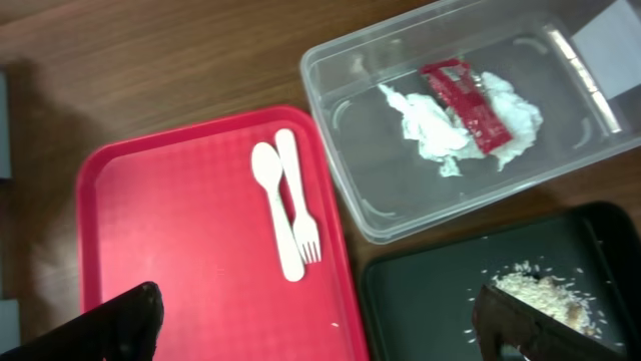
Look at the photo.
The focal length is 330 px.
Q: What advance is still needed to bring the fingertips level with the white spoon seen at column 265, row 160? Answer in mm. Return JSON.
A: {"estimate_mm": 284}
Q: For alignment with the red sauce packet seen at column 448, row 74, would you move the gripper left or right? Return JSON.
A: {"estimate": "right"}
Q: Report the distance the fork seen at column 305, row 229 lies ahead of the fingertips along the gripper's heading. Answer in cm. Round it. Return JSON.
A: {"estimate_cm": 24}
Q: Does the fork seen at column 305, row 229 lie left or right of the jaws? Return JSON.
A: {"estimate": "left"}
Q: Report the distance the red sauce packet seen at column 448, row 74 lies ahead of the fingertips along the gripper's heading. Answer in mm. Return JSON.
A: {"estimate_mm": 315}
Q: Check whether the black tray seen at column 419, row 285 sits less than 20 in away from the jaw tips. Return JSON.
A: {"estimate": true}
